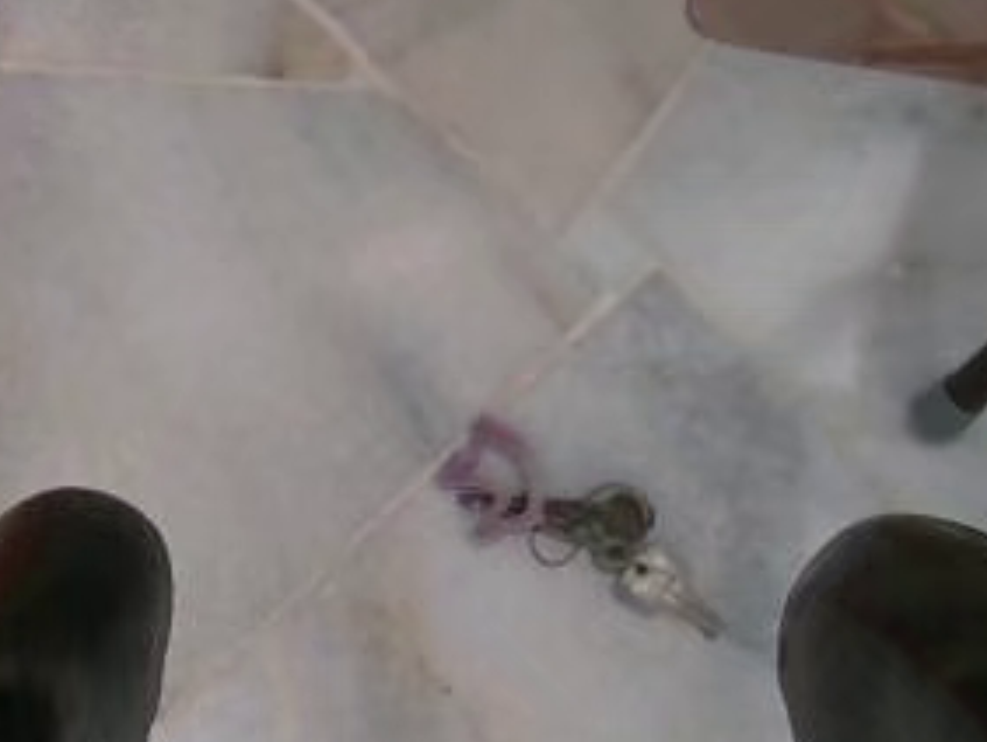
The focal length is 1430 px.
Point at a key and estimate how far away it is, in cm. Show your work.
Location: (652, 586)
Endpoints: (630, 564), (697, 631)
Apparent size = √((697 - 630)² + (631 - 564)²) = 95 px
Real size ≈ 4.4 cm
Depth = focal length × real size / apparent size = 1430 × 4.4 / 95 = 66.2 cm
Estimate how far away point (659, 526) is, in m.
0.67
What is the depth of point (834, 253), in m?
0.69
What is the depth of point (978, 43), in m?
0.41
